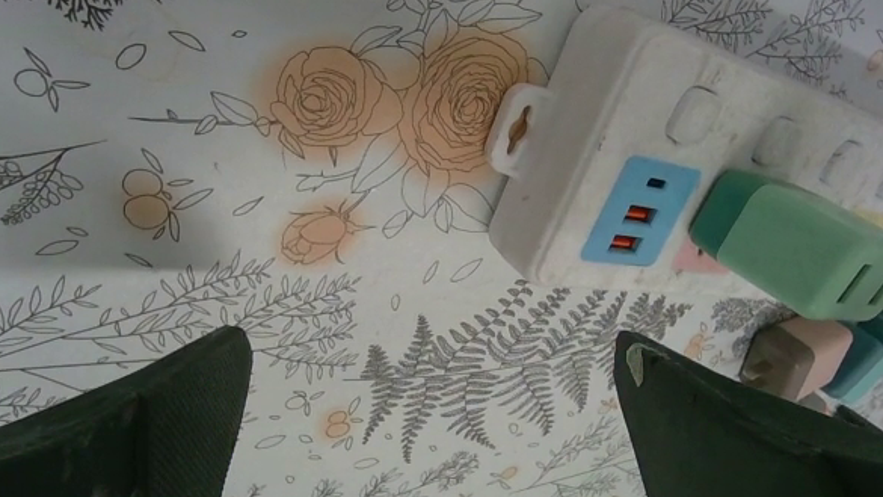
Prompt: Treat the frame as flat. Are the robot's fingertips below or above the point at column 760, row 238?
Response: Below

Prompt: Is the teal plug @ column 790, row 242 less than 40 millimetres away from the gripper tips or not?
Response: No

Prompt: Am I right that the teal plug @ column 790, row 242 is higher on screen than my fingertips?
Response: Yes

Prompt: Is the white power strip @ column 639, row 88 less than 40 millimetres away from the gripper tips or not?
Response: No

